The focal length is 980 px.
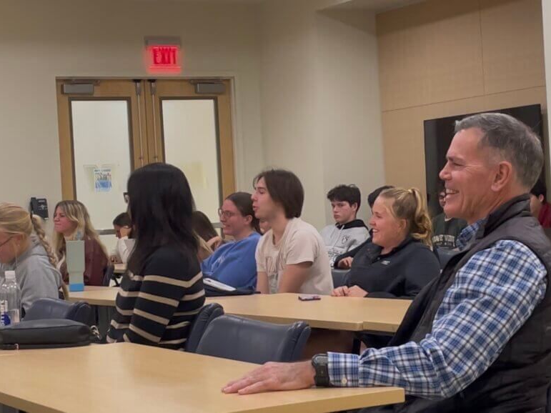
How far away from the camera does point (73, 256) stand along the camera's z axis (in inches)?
242

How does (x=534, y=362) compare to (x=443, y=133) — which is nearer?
(x=534, y=362)

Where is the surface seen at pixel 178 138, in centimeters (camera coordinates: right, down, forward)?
(-102, -71, 1035)

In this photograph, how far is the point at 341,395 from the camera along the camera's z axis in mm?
2018

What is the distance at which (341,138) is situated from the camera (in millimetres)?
9729

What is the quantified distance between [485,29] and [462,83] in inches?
21.2

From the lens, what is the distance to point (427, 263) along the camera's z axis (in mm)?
4554

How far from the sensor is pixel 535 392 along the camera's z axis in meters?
2.19

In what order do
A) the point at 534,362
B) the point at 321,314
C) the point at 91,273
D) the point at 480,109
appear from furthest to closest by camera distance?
the point at 480,109 > the point at 91,273 > the point at 321,314 > the point at 534,362

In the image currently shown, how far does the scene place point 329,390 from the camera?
208 centimetres

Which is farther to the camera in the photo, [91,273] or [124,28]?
[124,28]

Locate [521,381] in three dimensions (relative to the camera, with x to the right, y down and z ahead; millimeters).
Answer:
(541, 385, 2170)

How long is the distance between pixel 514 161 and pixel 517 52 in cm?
616

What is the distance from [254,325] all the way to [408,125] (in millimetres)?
6884

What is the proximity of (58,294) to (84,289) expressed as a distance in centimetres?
144

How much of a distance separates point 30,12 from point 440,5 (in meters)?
3.94

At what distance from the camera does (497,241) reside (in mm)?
2191

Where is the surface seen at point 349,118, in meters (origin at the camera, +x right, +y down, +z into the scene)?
(0.74, -0.87, 9.75)

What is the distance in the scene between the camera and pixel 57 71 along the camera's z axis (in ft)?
31.8

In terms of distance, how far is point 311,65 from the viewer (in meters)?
9.63

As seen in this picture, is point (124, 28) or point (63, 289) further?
point (124, 28)

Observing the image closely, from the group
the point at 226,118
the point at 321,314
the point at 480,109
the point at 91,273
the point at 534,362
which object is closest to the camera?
the point at 534,362

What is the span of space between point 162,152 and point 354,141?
1.99m
